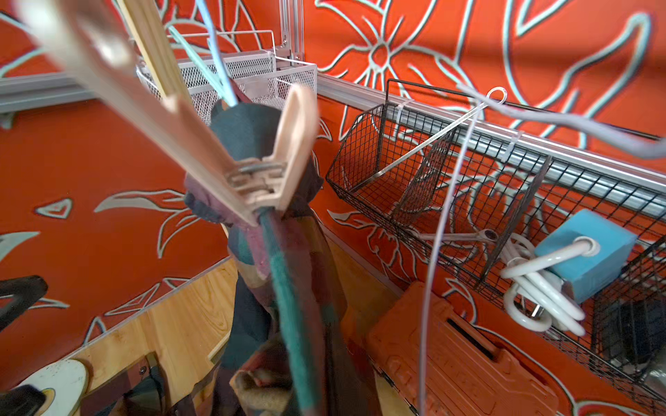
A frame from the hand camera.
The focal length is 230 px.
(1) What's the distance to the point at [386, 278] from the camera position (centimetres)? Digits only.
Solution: 60.2
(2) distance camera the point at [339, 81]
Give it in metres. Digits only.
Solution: 0.464
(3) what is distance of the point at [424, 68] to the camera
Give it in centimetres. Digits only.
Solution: 35.1
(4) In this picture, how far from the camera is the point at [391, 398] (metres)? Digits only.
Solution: 0.409
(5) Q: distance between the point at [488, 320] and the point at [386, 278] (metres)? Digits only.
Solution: 0.222
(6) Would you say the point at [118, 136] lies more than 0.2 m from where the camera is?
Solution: Yep.
